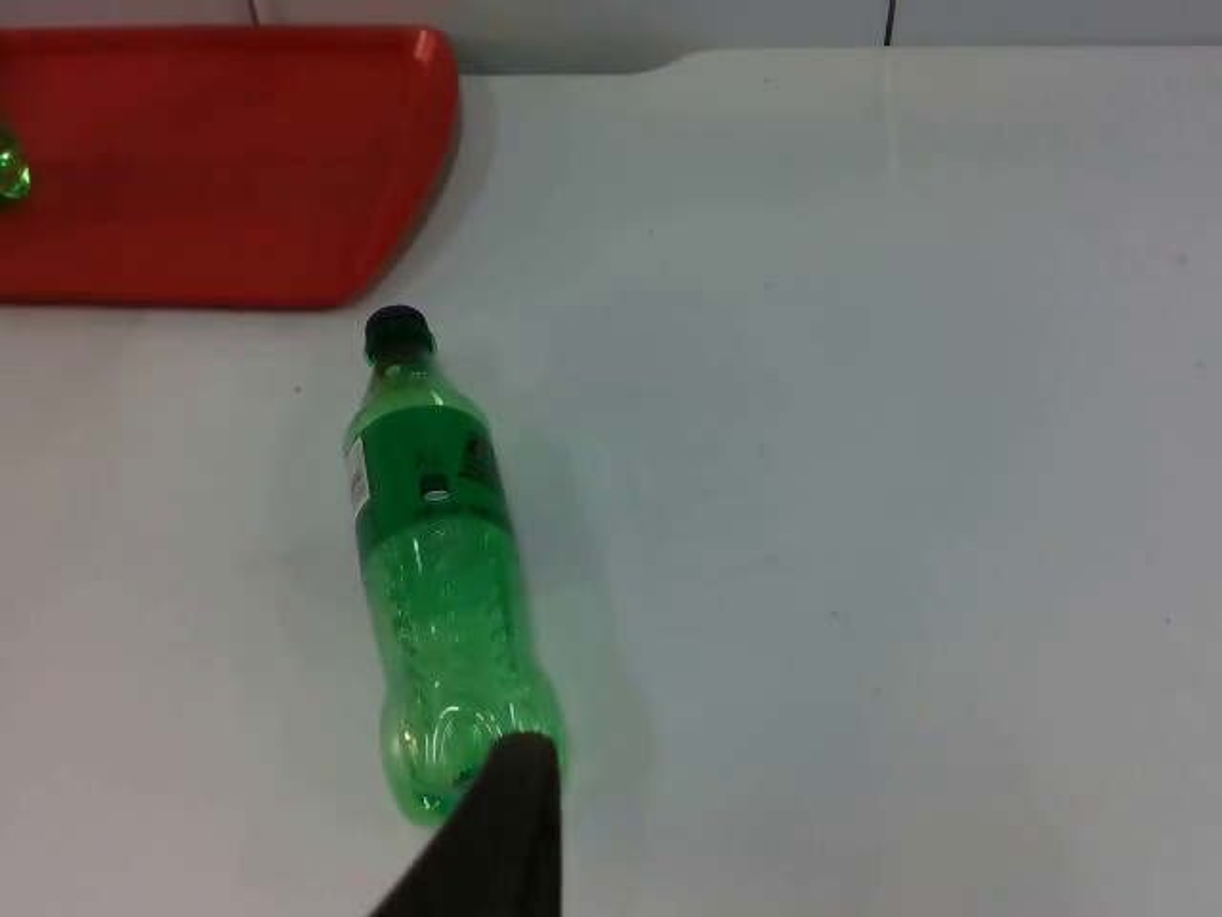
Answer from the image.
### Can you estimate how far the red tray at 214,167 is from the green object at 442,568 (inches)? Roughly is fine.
15 inches.

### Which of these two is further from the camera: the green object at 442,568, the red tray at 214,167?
The red tray.

